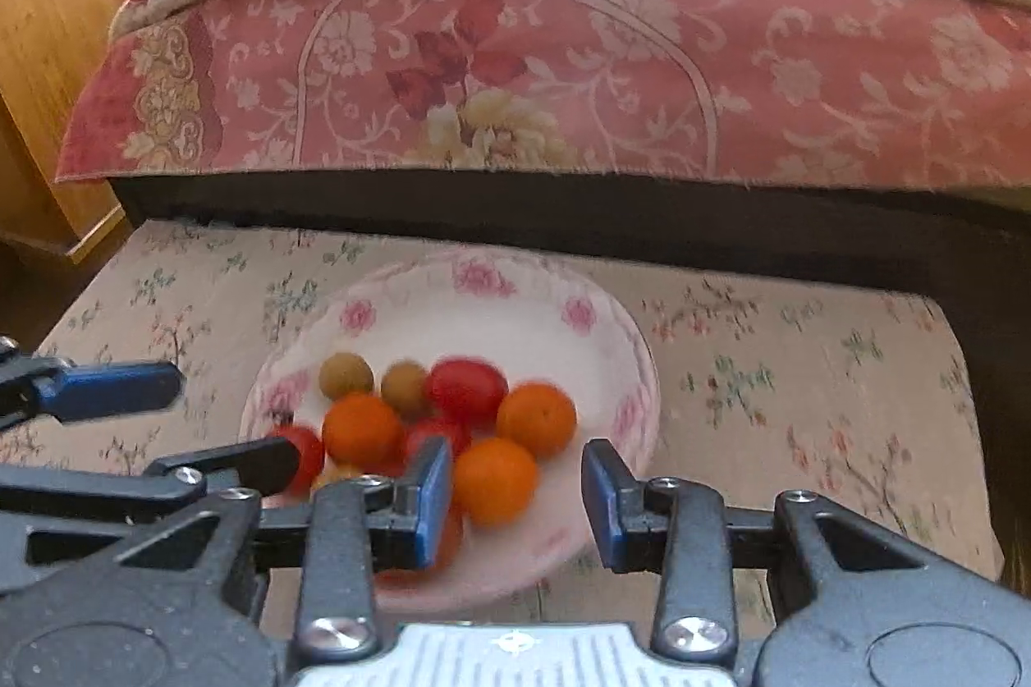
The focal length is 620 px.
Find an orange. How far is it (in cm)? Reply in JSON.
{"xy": [495, 479], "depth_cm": 21.9}
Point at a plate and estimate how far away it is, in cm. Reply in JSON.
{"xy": [615, 332], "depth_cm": 26.2}
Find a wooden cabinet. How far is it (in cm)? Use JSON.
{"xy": [42, 12], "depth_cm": 56.1}
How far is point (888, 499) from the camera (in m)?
0.21
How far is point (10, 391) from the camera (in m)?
0.14
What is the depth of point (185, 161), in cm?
38.5
